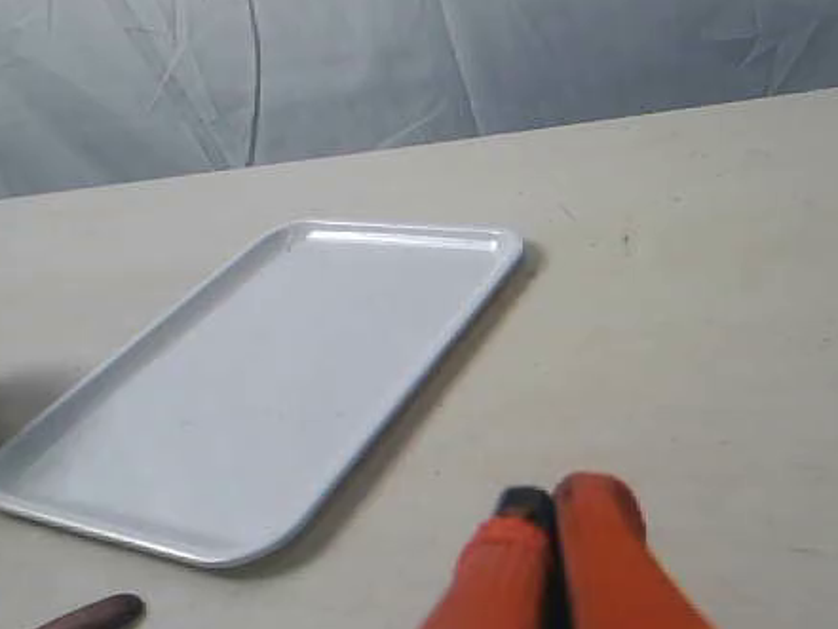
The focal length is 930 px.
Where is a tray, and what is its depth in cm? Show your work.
Location: (263, 386)
Edge pixels: (91, 536), (475, 229)
Size in pixels = sqrt((475 - 91)^2 + (536 - 229)^2) = 492 px
True size: about 25.9 cm
Depth = focal length * true size / size in pixels = 930 * 25.9 / 492 = 49.0 cm
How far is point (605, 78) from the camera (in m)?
0.776
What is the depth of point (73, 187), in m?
0.940
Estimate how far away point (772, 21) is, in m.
0.727
